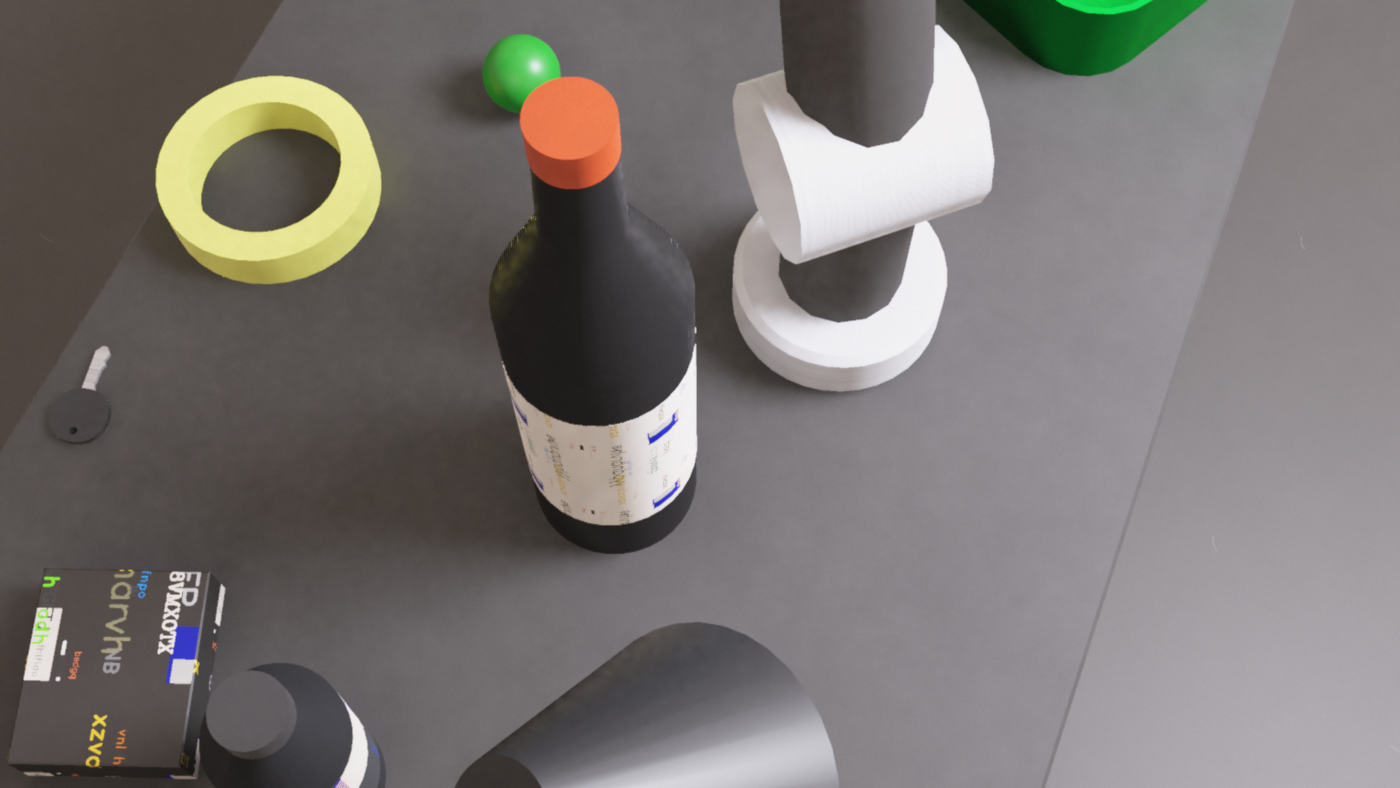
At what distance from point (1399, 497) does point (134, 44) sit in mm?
1259

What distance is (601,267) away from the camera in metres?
0.558

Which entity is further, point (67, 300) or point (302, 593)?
point (67, 300)

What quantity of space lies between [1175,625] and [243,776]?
3.144ft

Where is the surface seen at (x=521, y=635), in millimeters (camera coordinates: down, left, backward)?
(109, 81, -747)

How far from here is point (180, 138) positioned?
2.714ft

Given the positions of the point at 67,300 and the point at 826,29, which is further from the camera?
the point at 67,300

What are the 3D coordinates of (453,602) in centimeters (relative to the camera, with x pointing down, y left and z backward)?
(9.5, 11.2, -75.3)

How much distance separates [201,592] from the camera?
0.728 meters

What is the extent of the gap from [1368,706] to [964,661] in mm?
765

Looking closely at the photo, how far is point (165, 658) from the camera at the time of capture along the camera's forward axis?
2.348 ft

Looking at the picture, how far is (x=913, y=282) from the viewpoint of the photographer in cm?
78.1

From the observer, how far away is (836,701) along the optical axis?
0.734 meters

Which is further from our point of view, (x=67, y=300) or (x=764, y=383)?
(x=67, y=300)

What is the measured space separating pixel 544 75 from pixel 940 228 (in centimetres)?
21.4

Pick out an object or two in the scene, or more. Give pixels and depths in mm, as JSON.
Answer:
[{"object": "bottle", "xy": [596, 334], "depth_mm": 576}, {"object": "key", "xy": [83, 407], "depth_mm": 790}]

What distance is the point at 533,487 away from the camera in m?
0.776

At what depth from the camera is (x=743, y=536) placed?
0.766 m
